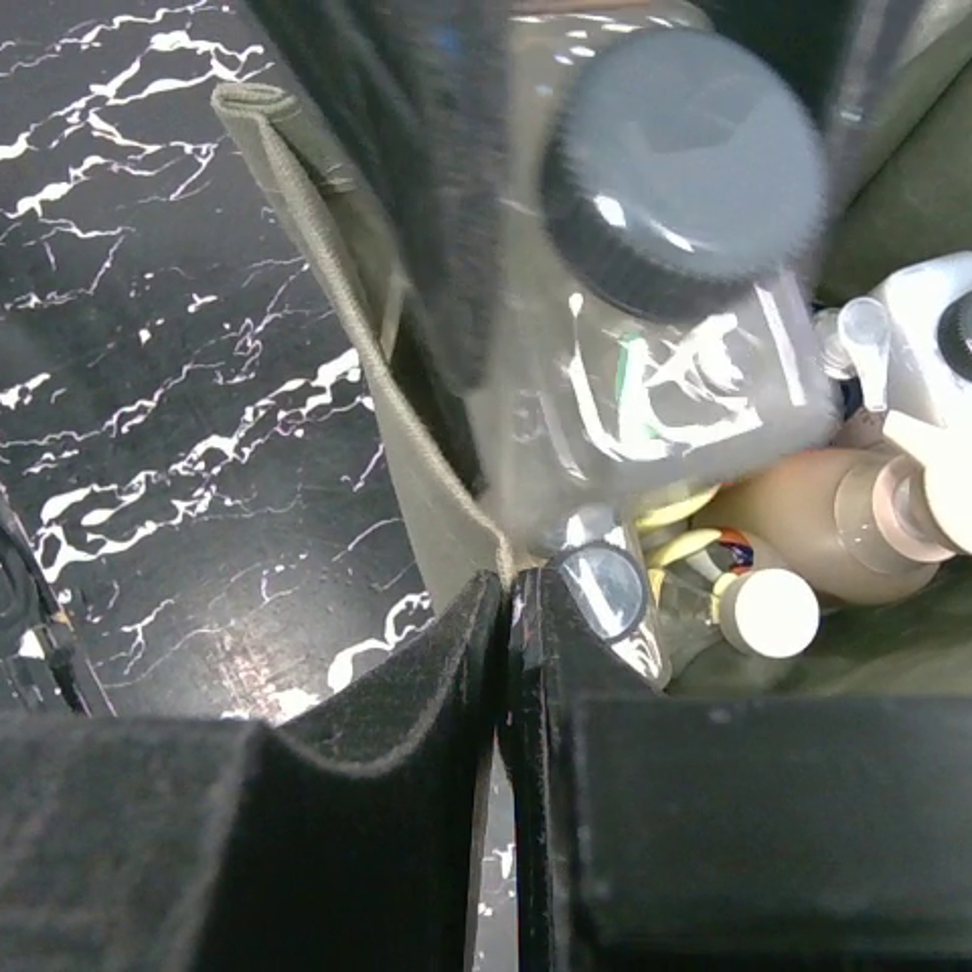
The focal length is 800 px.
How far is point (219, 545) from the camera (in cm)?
41.4
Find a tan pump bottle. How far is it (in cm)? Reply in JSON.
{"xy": [918, 507], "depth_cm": 26.1}
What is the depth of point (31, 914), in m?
0.03
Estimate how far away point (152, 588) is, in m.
0.41
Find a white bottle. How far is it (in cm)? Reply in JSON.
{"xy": [948, 327], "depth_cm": 29.7}
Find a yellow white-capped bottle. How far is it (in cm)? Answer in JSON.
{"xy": [776, 612], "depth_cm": 27.4}
